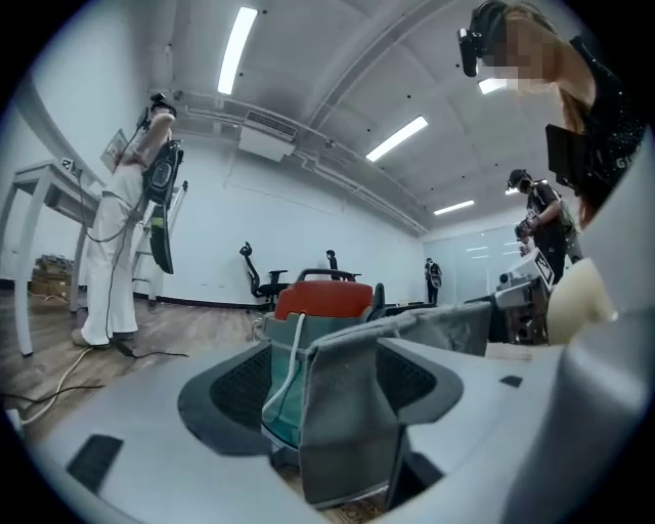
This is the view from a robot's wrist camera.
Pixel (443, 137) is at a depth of 247.6 cm.
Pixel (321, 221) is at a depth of 347.6 cm.
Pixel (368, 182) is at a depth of 400.7 cm.
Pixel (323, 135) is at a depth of 232.0 cm.
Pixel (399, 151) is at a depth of 320.0 cm.
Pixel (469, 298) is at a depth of 392.8 cm.
